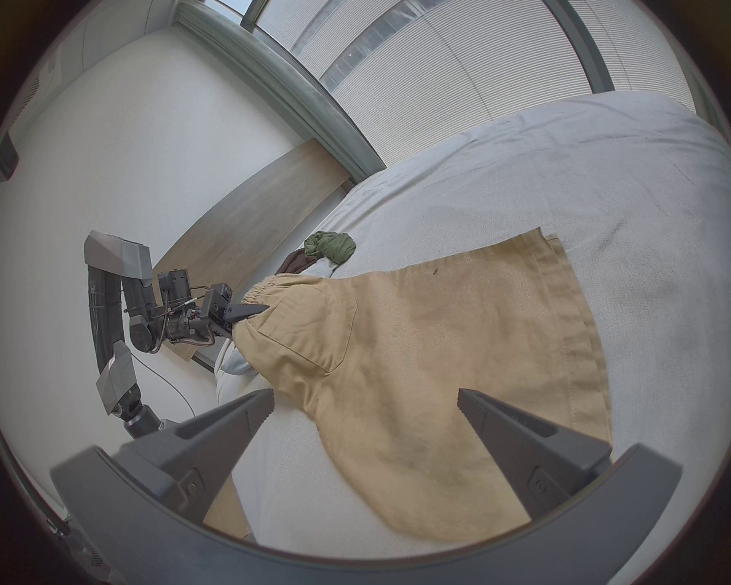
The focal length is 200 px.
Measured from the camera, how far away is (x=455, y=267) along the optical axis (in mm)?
219

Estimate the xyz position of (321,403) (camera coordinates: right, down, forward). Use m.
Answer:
(-0.052, 0.135, 0.222)

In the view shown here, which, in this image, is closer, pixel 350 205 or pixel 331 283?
pixel 331 283

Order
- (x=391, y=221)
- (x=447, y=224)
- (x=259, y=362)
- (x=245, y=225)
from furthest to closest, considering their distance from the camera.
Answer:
1. (x=245, y=225)
2. (x=391, y=221)
3. (x=447, y=224)
4. (x=259, y=362)

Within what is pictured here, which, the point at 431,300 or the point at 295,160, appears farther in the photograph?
the point at 295,160

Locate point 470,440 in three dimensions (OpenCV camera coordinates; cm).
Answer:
(7.8, 10.8, 11.3)

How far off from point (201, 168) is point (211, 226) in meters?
0.38

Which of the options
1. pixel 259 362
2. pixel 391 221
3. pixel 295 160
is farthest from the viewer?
pixel 295 160

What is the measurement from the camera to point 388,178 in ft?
2.84

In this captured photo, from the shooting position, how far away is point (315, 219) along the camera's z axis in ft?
3.89

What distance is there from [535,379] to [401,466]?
0.12m

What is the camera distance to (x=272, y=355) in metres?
0.23

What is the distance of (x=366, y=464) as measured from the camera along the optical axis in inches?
5.50

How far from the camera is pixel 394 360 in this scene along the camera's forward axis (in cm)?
20.0

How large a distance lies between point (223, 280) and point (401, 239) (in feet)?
2.81

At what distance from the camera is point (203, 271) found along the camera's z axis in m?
0.77

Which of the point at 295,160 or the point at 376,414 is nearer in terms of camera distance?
the point at 376,414

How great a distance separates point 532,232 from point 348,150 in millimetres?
1336

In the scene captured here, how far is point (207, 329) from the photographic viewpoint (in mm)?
252

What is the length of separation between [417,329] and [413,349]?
25 millimetres

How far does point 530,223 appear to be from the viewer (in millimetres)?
193

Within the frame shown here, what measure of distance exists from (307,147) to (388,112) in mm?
570

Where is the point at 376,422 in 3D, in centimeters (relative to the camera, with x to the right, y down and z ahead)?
(1.1, 12.2, 16.6)
